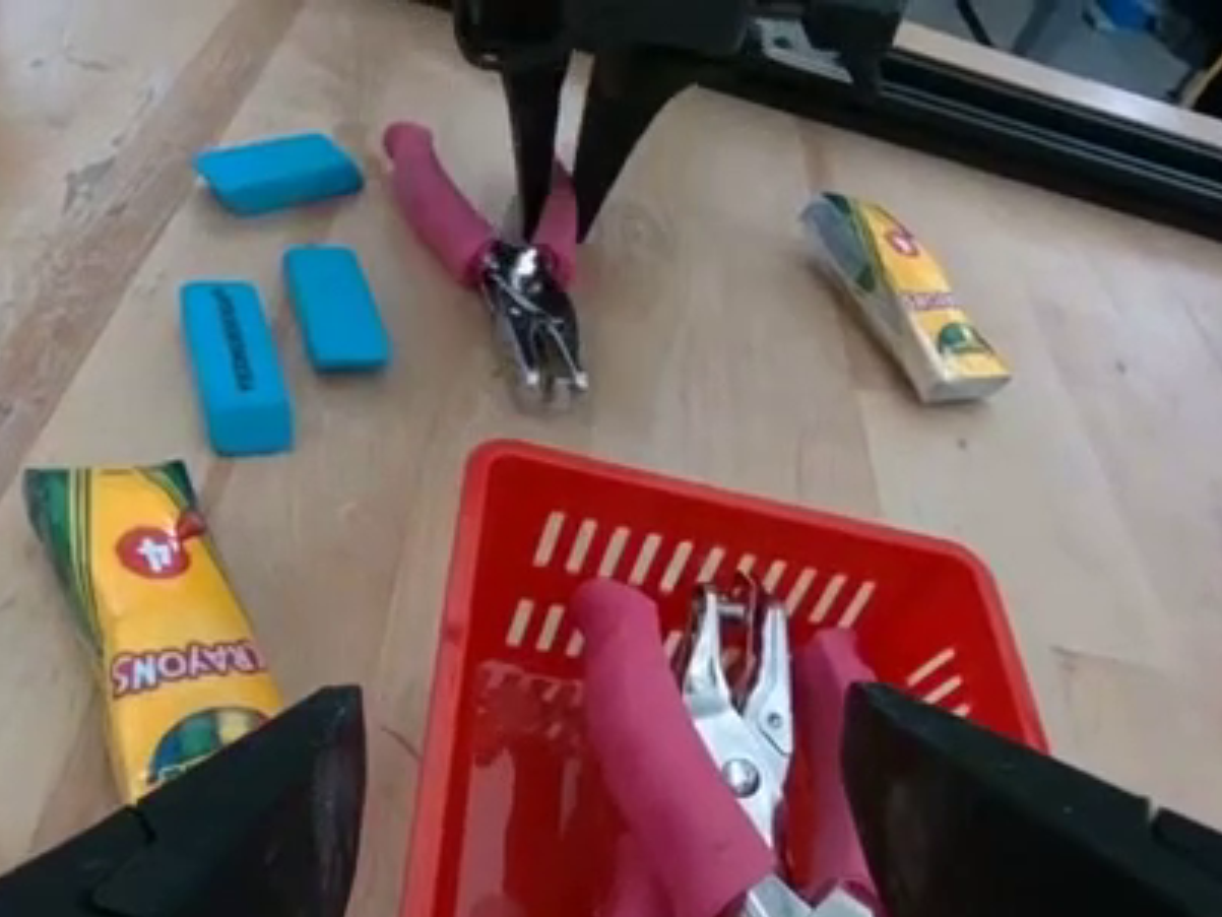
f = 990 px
- width (the small blue rectangular block near x=220, y=315): 2.2 cm.
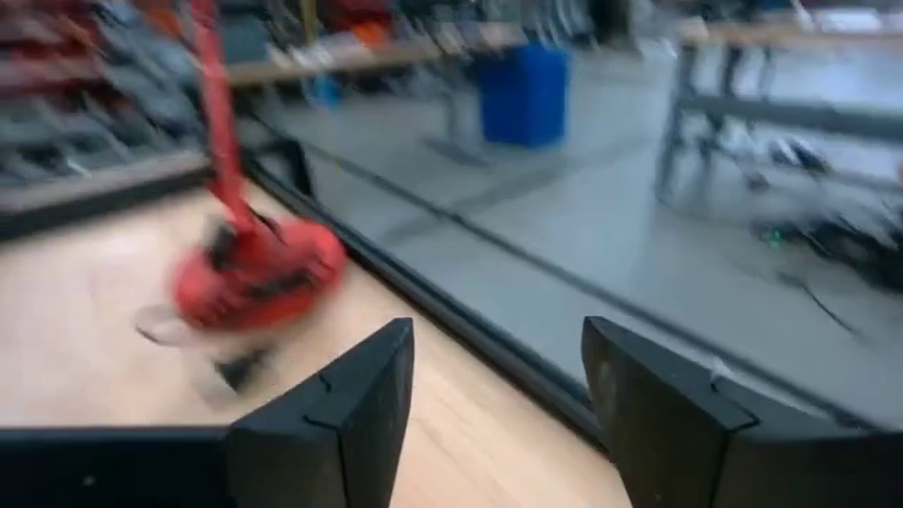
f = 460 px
- width (the blue block near x=522, y=79): 59.4 cm.
